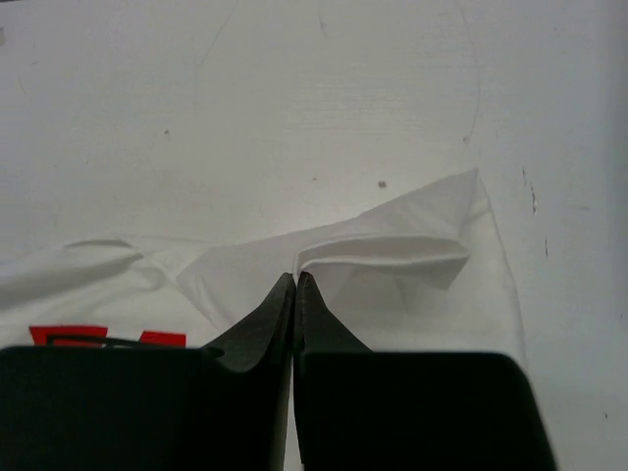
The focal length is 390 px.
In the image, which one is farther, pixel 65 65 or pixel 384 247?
pixel 65 65

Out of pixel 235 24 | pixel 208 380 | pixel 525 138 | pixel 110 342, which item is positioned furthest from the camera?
pixel 235 24

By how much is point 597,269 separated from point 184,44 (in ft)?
1.319

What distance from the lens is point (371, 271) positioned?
29.3 cm

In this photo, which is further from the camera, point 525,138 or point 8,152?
point 8,152

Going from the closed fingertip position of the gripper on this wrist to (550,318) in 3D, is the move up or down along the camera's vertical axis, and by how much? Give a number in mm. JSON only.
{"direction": "down", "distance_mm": 37}

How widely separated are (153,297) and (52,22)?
0.337 m

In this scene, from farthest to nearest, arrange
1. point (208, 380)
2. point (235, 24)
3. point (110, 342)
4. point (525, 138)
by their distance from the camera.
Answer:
point (235, 24) → point (110, 342) → point (525, 138) → point (208, 380)

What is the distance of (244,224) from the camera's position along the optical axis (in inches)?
12.75

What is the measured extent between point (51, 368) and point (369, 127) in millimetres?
311

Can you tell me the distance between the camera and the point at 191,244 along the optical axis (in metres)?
0.330

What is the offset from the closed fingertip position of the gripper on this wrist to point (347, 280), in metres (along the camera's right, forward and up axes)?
(0.032, 0.146, -0.013)

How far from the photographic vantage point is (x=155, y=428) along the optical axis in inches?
1.17

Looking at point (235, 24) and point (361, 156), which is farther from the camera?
point (235, 24)

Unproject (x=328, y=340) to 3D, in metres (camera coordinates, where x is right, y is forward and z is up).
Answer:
(0.003, 0.084, -0.022)

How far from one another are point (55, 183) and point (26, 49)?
0.170 metres

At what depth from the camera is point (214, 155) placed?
1.124ft

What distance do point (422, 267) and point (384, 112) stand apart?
0.132m

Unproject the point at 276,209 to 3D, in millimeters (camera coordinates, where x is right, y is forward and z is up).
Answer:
(-32, 320, 27)

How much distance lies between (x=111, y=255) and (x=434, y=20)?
34.9 centimetres

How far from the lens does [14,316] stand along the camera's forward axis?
1.169 ft

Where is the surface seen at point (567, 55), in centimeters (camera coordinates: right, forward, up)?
(19.6, 29.4, 14.4)

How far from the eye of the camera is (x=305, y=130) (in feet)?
1.078

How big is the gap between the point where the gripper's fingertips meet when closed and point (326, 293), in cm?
15.0

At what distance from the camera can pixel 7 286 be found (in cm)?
36.0

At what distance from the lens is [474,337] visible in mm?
271

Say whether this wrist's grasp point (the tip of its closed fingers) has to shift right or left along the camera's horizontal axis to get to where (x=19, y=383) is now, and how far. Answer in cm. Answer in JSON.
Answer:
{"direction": "left", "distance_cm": 1.8}
